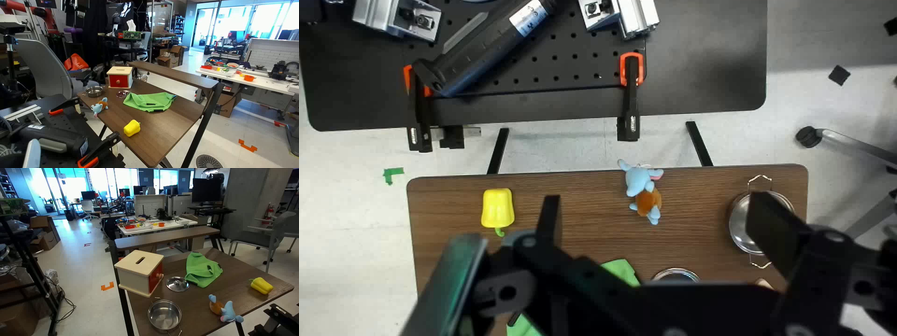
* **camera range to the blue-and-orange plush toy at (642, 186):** 521 millimetres
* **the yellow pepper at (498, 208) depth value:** 518 millimetres
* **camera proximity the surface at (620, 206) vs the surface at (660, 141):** the surface at (620, 206)
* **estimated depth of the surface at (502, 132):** 1250 millimetres
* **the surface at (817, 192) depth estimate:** 1335 millimetres
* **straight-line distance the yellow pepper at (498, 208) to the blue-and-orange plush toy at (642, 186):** 222 millimetres
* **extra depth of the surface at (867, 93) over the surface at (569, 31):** 850 millimetres
